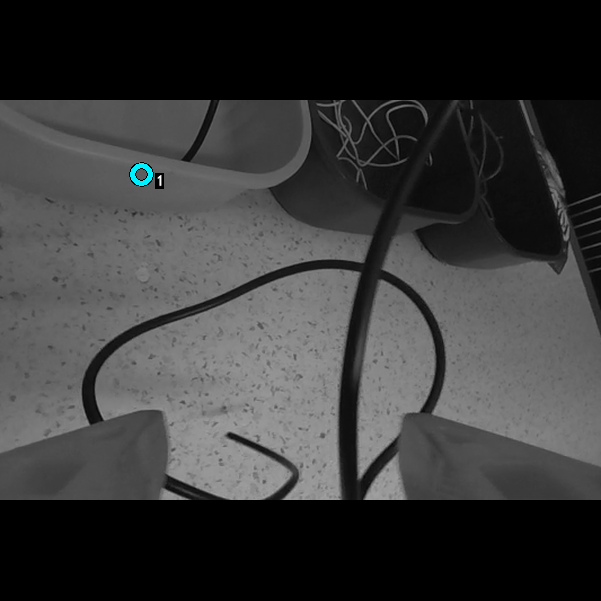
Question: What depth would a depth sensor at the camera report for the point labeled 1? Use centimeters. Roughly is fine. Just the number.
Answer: 17

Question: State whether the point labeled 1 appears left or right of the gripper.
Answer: left

